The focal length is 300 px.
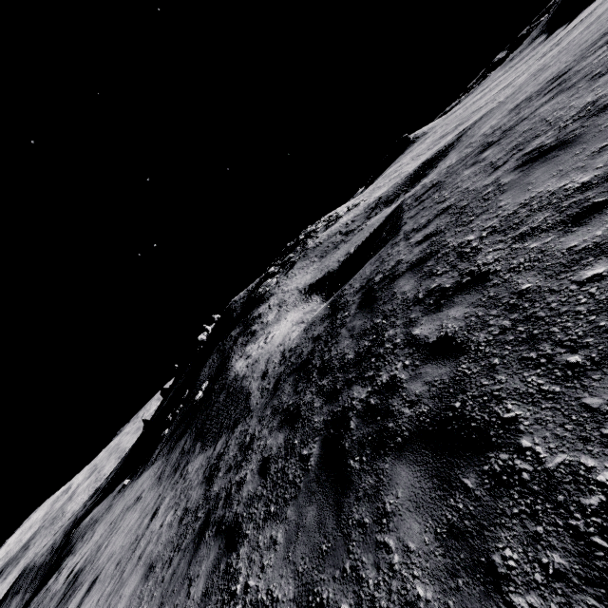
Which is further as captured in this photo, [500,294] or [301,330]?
[301,330]

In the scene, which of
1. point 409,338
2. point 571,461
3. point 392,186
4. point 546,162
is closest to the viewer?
point 571,461

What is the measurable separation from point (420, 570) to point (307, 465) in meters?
2.46

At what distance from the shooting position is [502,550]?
5.75 feet

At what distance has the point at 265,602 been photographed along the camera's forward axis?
10.3 feet

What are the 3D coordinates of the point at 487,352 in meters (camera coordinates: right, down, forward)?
(1.73, 0.46, 2.87)

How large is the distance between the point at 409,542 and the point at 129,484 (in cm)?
3032

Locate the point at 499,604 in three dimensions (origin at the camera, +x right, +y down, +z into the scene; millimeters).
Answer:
(1031, 1588, 1605)

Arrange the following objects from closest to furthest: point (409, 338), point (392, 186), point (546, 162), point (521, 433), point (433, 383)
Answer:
point (521, 433) → point (433, 383) → point (409, 338) → point (546, 162) → point (392, 186)

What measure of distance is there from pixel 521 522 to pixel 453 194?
7680 mm

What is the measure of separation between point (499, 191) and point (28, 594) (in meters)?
74.1

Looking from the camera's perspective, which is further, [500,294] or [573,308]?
[500,294]

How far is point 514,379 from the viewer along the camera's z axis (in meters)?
2.43

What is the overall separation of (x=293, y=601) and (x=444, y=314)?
346cm

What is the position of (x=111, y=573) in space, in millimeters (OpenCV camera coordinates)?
(-5938, 8313, 9383)

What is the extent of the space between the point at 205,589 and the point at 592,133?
846 cm

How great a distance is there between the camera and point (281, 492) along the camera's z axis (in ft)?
14.7

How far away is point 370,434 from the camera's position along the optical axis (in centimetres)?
359

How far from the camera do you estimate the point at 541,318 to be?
8.54 feet

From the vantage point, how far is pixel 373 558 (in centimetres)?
243

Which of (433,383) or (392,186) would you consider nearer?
(433,383)

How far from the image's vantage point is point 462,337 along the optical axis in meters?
3.34

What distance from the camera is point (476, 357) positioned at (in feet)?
9.68
